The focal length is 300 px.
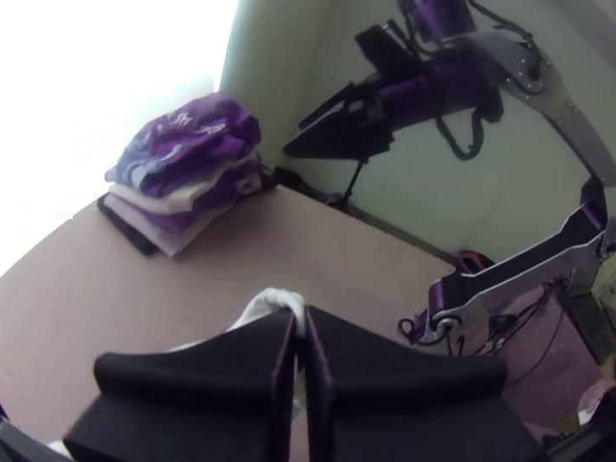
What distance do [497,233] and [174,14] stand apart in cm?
216.0

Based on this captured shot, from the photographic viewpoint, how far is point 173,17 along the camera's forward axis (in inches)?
21.73

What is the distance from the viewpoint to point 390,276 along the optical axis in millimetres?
562

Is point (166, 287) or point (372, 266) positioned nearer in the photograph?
point (166, 287)

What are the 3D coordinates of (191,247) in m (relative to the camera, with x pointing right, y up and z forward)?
(-0.198, -0.028, 0.474)

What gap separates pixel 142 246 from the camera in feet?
1.407

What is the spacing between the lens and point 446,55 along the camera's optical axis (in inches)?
7.87

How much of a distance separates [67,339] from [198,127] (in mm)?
414

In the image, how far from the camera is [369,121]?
0.753ft

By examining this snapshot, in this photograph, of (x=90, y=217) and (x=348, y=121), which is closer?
(x=348, y=121)

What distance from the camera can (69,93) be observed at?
0.399m

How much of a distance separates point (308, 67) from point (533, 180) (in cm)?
160.0

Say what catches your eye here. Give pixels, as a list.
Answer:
- t-shirt (272,299)

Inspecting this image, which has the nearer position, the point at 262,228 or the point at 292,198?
the point at 262,228

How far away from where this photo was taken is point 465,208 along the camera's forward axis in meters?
1.796

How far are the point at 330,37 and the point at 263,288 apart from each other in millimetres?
1519

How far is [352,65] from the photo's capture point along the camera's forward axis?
1.435 m

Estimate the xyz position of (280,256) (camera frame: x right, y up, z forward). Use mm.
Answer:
(-49, -45, 521)
